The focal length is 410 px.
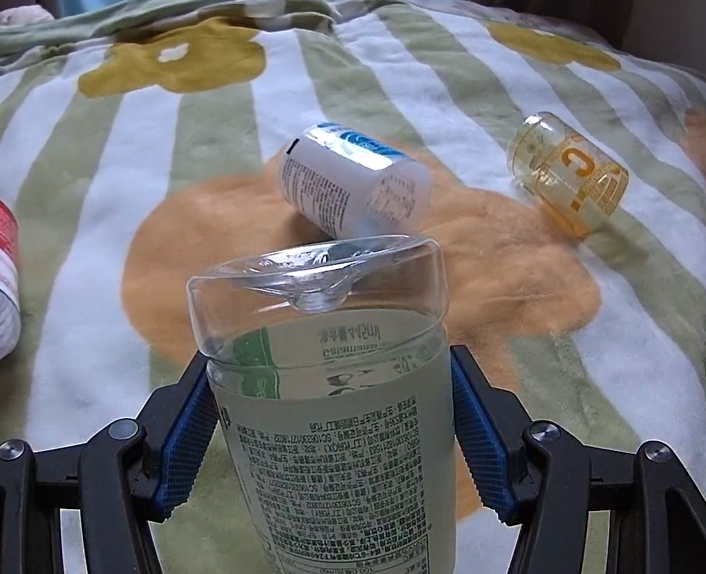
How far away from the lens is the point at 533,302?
0.239 m

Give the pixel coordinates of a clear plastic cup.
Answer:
[330, 413]

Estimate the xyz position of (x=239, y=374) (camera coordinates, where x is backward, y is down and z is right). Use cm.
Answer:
(-9.1, 2.0, -2.6)

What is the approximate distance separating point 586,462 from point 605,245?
0.253 meters

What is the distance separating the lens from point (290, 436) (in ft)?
0.290

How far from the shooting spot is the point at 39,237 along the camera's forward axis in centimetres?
23.3

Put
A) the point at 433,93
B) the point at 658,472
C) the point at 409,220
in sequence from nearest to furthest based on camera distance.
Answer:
the point at 658,472 → the point at 409,220 → the point at 433,93

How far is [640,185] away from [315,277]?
0.391 metres

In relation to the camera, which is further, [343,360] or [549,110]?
[549,110]

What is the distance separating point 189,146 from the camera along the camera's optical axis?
323 mm

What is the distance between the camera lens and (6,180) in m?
0.270

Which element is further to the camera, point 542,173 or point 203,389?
point 542,173

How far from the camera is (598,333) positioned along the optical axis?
225mm

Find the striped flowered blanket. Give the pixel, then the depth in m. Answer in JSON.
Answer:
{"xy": [671, 306], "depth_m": 0.237}

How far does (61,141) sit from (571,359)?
1.521 ft

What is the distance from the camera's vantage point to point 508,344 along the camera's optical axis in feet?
0.708

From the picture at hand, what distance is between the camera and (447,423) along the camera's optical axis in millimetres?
102

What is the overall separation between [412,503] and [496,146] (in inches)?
12.60

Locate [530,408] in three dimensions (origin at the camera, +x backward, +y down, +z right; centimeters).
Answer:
(-18.7, 6.1, 8.9)
